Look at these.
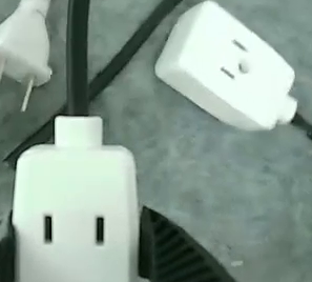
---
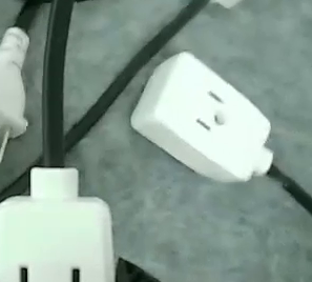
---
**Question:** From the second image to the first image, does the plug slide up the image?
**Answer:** yes

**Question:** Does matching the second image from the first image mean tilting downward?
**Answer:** no

